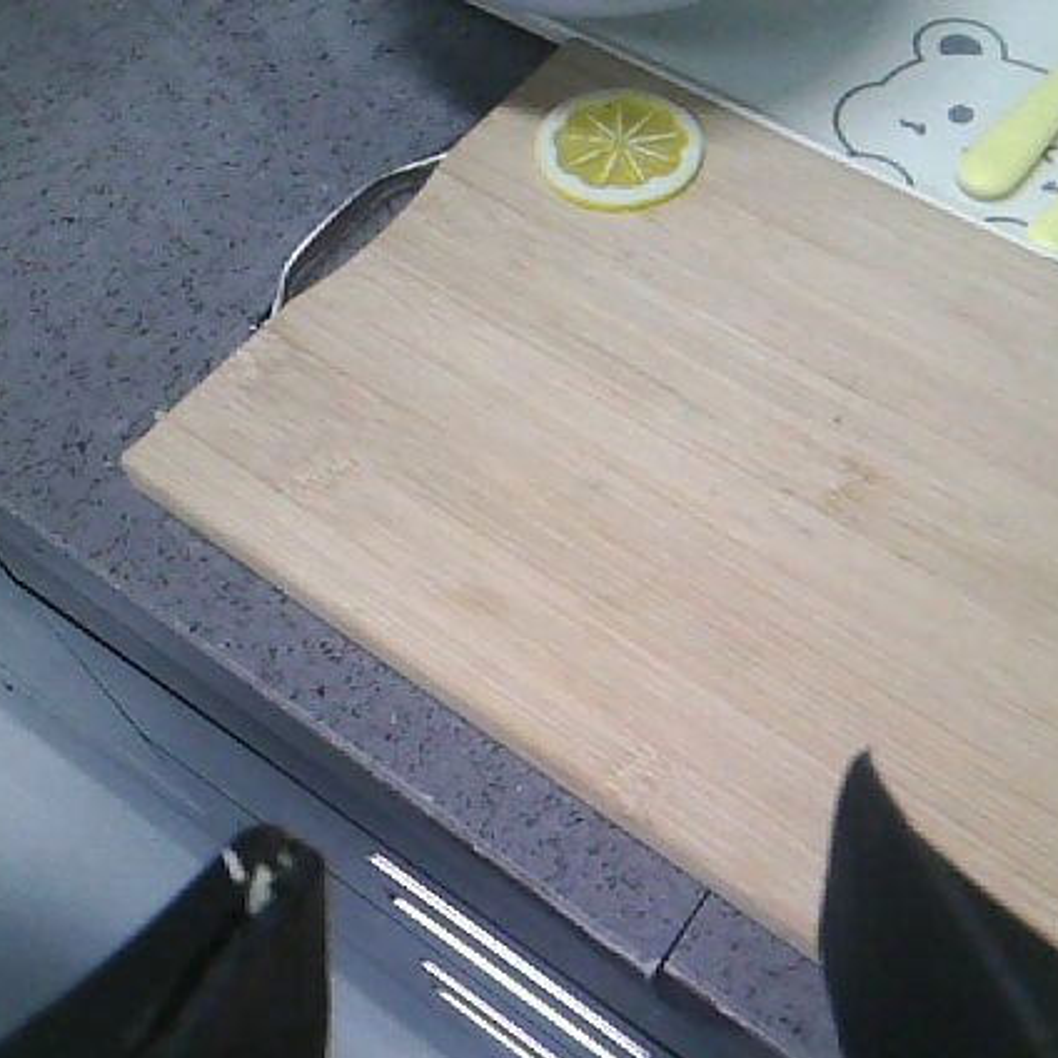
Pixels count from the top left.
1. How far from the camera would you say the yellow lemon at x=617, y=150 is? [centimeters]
43.2cm
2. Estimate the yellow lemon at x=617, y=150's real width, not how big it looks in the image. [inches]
2.3in
